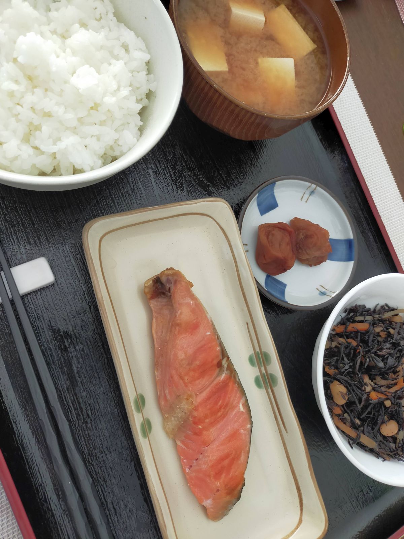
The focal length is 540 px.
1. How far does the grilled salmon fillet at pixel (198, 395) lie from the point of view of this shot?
325 mm.
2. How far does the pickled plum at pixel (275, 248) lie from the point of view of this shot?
338 mm.
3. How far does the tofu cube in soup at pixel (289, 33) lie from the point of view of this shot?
339 mm.
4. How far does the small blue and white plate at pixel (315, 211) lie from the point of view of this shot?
375 mm.
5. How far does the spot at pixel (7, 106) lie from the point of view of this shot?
271 mm.
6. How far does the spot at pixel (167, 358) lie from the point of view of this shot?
321 mm.
